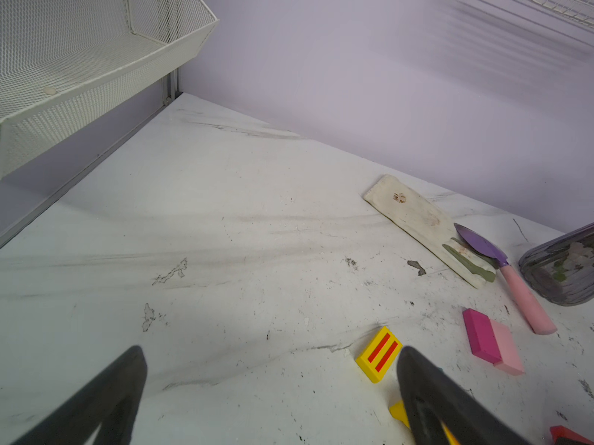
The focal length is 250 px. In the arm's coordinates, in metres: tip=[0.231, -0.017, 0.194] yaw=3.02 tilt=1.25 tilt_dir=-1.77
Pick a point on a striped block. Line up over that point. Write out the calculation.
Striped block: at (375, 360)
Going straight down, the gripper lands at: (221, 433)
Error right in the picture ≈ 0.161 m
Error up in the picture ≈ 0.061 m
Picture right, in the arm's axes = (cos(yaw), sin(yaw)) = (cos(3.02), sin(3.02)) = (-0.993, 0.121)
Picture up, in the arm's axes = (-sin(yaw), cos(yaw)) = (-0.121, -0.993)
Move = error right × picture right + error up × picture up = 0.161 × (-0.993, 0.121) + 0.061 × (-0.121, -0.993) = (-0.167, -0.041) m
Goal = tip + move = (0.231, -0.017) + (-0.167, -0.041) = (0.064, -0.058) m
Length of the move = √((-0.167)² + (-0.041)²) = 0.172 m
Lined up before the move (within 0.02 m)? 0.172 ≥ 0.02, so no
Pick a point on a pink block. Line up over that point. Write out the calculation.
Pink block: at (482, 339)
Going straight down, the gripper lands at: (221, 433)
Error right in the picture ≈ 0.334 m
Error up in the picture ≈ 0.098 m
Picture right, in the arm's axes = (cos(yaw), sin(yaw)) = (cos(3.02), sin(3.02)) = (-0.993, 0.121)
Picture up, in the arm's axes = (-sin(yaw), cos(yaw)) = (-0.121, -0.993)
Move = error right × picture right + error up × picture up = 0.334 × (-0.993, 0.121) + 0.098 × (-0.121, -0.993) = (-0.344, -0.057) m
Goal = tip + move = (0.231, -0.017) + (-0.344, -0.057) = (-0.113, -0.074) m
Length of the move = √((-0.344)² + (-0.057)²) = 0.349 m
Lined up before the move (within 0.02 m)? 0.349 ≥ 0.02, so no
